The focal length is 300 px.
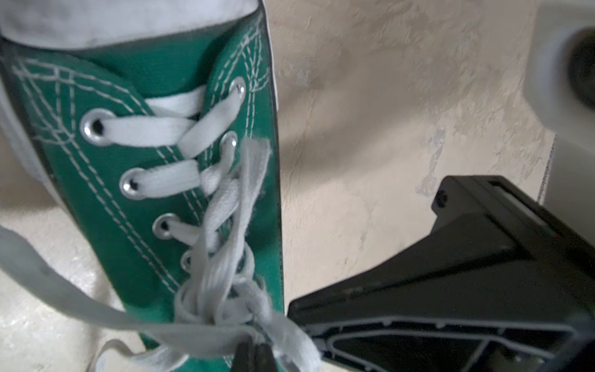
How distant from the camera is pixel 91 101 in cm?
6.9

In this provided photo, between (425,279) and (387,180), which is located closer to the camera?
(425,279)

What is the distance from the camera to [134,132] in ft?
0.25

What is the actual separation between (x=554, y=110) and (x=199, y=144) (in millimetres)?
100

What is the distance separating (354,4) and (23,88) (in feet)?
0.52

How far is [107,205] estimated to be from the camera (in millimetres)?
80

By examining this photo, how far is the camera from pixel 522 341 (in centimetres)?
9.8

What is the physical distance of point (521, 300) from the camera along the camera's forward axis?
0.322 feet

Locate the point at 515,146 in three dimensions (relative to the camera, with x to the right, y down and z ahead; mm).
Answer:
(247, -43, 390)

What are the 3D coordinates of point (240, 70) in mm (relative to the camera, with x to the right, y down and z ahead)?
(-19, -35, 98)

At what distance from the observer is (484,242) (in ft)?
0.38

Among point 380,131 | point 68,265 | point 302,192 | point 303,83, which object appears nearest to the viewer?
point 68,265

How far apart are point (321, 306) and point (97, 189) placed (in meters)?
0.08

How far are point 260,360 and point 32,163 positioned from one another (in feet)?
0.27

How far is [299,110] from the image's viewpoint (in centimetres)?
16.5

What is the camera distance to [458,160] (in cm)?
30.7

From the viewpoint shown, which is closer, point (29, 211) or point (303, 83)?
point (29, 211)

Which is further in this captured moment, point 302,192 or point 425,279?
point 302,192

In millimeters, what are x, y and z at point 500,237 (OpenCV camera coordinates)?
(69, 17, 116)

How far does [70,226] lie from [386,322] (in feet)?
0.39

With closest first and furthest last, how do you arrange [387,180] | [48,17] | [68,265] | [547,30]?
1. [48,17]
2. [547,30]
3. [68,265]
4. [387,180]

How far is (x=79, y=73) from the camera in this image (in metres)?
0.07

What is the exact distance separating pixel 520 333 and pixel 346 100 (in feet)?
0.42
